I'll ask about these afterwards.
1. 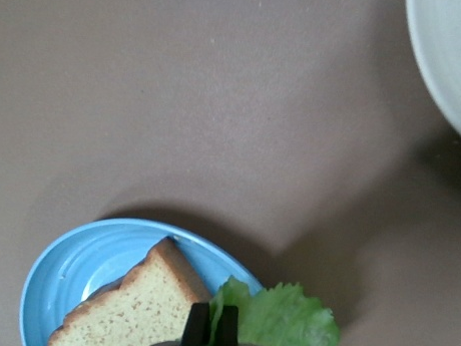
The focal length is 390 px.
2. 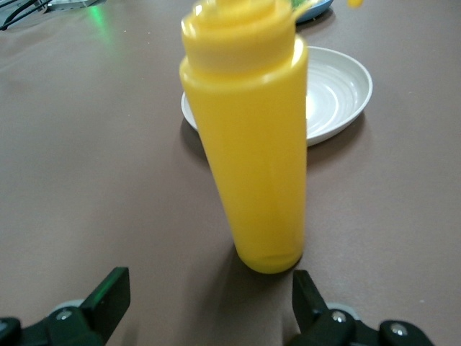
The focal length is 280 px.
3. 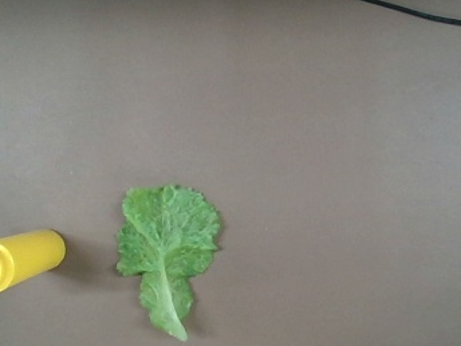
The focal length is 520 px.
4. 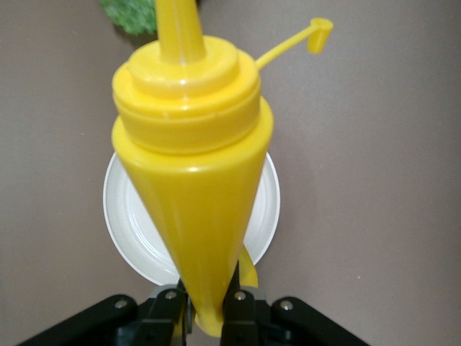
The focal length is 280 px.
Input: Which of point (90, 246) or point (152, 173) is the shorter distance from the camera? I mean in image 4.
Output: point (152, 173)
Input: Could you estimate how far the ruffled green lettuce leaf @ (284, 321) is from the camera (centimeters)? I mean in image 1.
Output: 18.2
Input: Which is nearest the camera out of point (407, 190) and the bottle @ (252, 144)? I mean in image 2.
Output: bottle @ (252, 144)
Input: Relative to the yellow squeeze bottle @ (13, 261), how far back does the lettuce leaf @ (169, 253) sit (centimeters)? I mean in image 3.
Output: 10.5
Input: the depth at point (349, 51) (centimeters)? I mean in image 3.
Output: 58.7
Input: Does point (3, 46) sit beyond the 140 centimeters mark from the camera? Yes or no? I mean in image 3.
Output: No.
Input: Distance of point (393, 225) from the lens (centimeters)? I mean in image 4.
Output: 28.5
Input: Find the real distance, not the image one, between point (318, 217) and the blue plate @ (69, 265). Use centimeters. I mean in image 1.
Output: 17.2
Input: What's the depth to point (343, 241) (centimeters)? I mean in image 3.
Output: 58.2
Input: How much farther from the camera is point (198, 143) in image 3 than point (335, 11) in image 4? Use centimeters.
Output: 30.0
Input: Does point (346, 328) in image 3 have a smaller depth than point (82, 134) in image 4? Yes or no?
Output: No.
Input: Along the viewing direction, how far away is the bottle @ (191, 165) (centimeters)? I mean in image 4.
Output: 6.1
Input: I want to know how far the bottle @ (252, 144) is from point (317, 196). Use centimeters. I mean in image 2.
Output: 13.2
